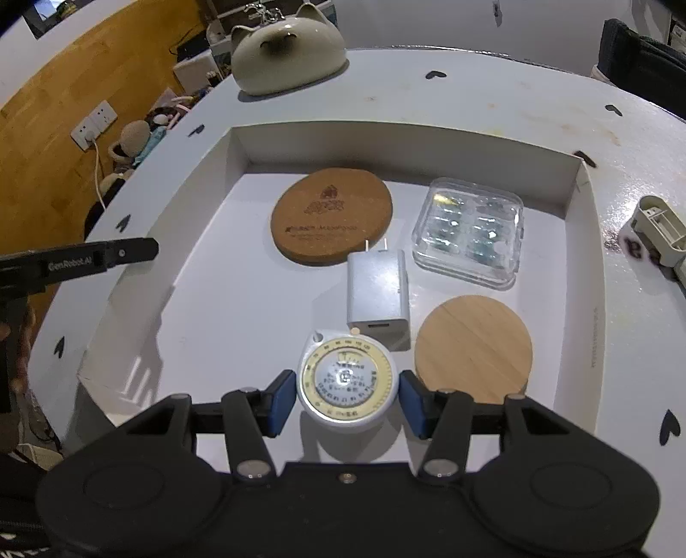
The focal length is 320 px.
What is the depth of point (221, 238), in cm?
26.7
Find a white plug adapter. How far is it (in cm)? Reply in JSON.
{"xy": [378, 292], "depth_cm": 18.2}
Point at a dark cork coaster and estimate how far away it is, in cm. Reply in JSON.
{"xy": [333, 216], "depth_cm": 23.6}
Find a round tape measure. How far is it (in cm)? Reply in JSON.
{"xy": [347, 384], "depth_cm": 12.6}
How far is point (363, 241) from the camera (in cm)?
22.1
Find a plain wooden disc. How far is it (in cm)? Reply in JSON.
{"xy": [473, 345], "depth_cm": 16.3}
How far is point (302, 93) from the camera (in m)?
0.374
